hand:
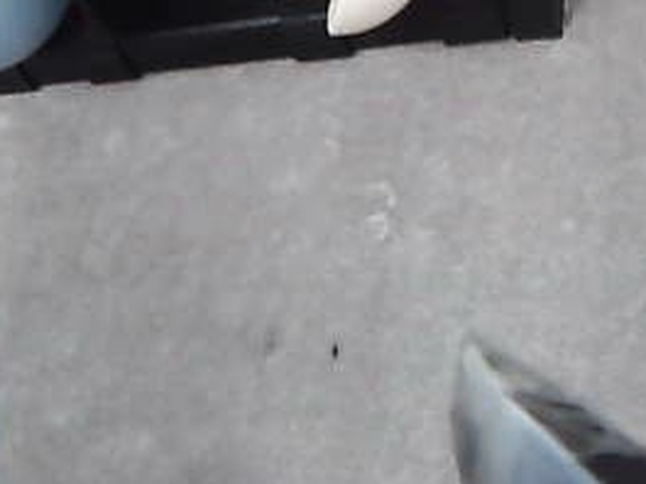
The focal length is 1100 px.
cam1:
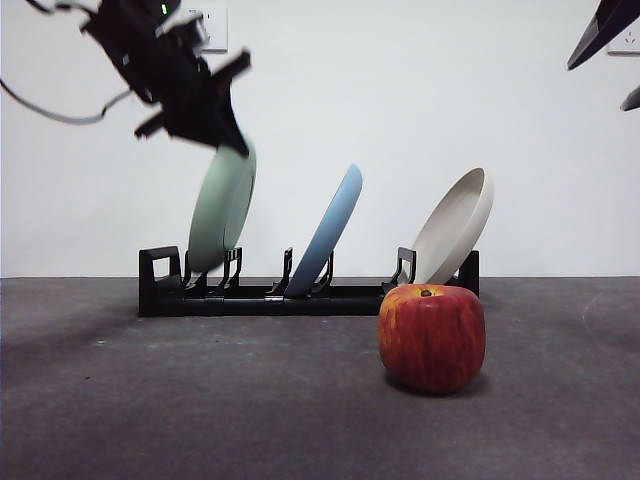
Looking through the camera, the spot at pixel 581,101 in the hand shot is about 37.2 cm away.
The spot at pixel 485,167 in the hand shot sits 37.6 cm from the camera.
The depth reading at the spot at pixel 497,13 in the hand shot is 38.1 cm.
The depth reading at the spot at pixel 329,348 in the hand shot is 37.2 cm.
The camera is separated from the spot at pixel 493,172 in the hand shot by 37.4 cm.
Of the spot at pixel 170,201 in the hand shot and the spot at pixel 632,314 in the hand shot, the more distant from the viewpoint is the spot at pixel 170,201 in the hand shot.
